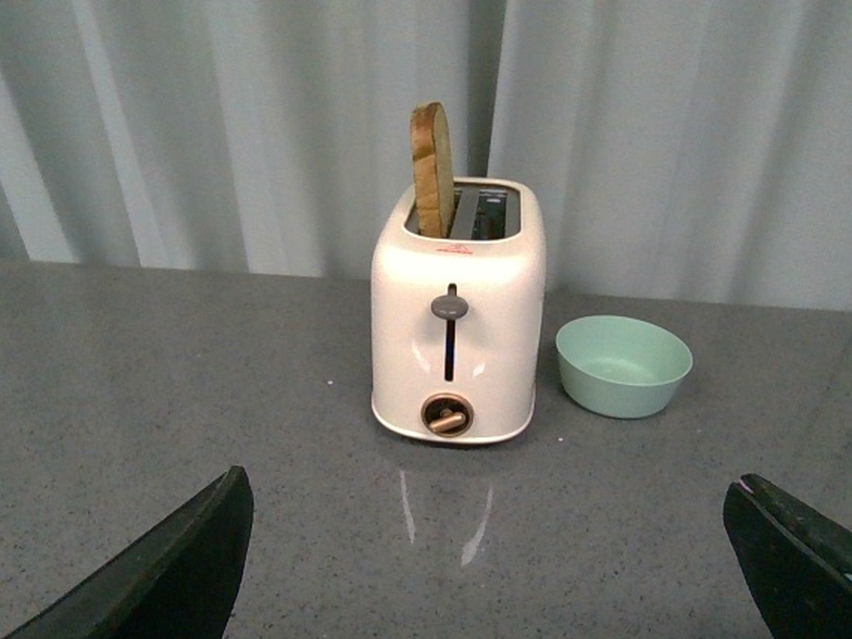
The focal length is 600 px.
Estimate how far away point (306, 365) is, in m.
0.585
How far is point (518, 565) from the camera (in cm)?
38.2
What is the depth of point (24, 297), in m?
0.716
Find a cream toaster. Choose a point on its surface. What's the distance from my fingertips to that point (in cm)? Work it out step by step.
Where the fingertips would meet: pixel (482, 492), depth ≈ 10.2 cm
Cream toaster: pixel (455, 299), depth ≈ 38.6 cm
Ahead = object depth − fingertip depth = 38.6 − 10.2 = 28.4 cm
Right of the fingertips ≈ 0.7 cm
Down from the fingertips ≈ -6.5 cm
Total distance = √(ahead² + right² + down²) = √(28.4² + 0.7² + (-6.5)²) = 29.1 cm
